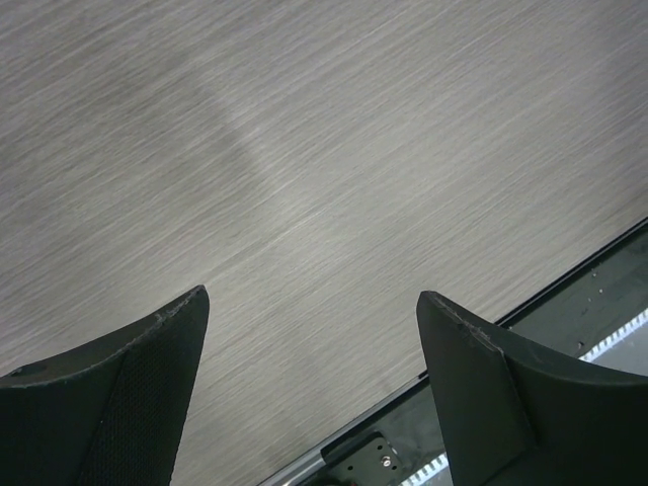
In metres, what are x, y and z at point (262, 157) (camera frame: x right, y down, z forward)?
(-0.052, -0.073, 0.331)

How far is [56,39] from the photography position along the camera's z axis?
27.2 centimetres

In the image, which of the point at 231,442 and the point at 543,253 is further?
the point at 543,253

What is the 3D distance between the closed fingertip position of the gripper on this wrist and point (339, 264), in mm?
230

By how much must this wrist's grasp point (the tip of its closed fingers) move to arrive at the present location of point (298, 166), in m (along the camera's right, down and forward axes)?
(-0.020, -0.086, 0.192)

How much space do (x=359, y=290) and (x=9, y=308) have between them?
29.5cm

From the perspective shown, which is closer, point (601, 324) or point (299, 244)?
point (299, 244)

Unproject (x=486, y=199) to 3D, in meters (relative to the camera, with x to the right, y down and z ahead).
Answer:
(0.164, -0.046, 0.403)

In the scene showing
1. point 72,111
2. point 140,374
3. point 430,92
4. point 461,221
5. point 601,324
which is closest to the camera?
point 140,374

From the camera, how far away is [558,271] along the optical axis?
0.457 meters

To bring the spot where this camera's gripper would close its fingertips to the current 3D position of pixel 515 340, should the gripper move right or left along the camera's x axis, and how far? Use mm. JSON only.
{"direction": "right", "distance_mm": 49}

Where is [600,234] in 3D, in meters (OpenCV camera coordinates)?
(0.322, -0.013, 0.459)

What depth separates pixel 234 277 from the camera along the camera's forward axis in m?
0.354

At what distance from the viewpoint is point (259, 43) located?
0.306m

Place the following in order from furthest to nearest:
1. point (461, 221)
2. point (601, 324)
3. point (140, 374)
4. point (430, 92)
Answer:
point (601, 324) > point (461, 221) > point (430, 92) > point (140, 374)

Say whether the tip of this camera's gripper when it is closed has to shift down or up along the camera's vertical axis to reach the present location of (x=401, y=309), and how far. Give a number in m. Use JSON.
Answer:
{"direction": "down", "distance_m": 0.048}

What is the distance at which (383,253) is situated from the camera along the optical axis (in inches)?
15.28

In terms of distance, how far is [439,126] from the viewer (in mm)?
366

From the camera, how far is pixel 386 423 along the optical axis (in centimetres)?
45.0

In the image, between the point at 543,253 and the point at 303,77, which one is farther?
the point at 543,253

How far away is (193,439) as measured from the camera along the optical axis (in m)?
0.390

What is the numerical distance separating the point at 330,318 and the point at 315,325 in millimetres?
16

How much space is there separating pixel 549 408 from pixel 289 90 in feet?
1.004

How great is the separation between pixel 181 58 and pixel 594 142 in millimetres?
415

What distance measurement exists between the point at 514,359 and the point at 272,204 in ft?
0.933

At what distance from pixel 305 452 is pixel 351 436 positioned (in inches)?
2.12

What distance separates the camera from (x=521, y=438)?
7.4 cm
